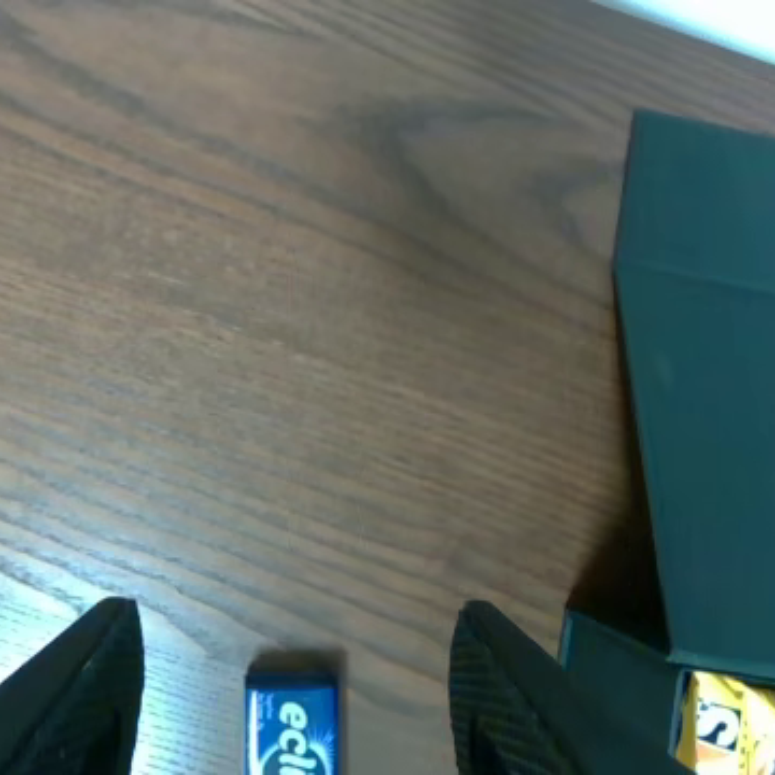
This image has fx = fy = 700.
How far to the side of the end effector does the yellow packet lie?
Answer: right: 17.7 centimetres
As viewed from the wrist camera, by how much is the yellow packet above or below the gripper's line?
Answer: down: 16.1 centimetres
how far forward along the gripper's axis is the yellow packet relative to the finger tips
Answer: about 10.9 centimetres
